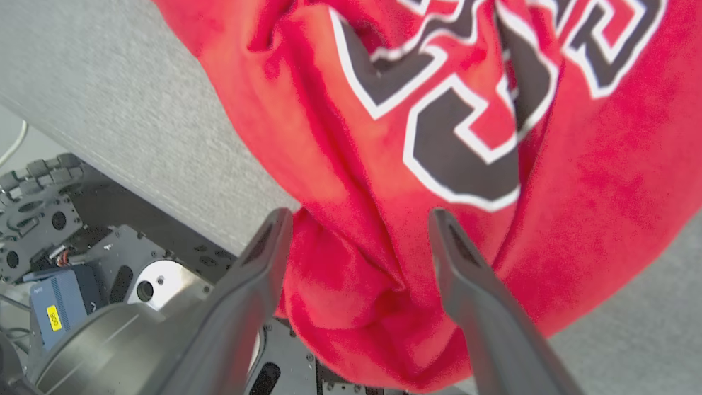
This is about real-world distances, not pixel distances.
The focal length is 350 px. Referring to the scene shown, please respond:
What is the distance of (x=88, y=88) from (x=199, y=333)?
168 mm

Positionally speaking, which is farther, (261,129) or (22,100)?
(22,100)

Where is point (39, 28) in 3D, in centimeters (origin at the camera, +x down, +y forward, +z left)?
(-8.7, 17.0, 16.0)

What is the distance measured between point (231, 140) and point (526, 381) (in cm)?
14.4

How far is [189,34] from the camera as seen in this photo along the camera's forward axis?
14.6 centimetres

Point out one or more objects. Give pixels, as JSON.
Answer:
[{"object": "garment", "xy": [399, 54]}, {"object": "ribbed wheel", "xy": [24, 202]}]

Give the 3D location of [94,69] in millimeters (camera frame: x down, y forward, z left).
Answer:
(-63, 166, 126)

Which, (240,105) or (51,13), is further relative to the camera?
(51,13)

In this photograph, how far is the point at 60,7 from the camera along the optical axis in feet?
0.536

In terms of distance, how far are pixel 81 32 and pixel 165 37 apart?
0.166 ft

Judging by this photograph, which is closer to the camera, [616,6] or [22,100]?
[616,6]

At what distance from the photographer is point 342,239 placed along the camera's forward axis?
0.146 m

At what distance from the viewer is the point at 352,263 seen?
145 mm

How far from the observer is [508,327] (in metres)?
0.067

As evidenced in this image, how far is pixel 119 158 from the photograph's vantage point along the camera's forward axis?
17.7cm

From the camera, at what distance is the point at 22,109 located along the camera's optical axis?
0.621ft

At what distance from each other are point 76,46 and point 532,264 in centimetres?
23.4

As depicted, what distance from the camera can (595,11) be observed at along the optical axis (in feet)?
0.378
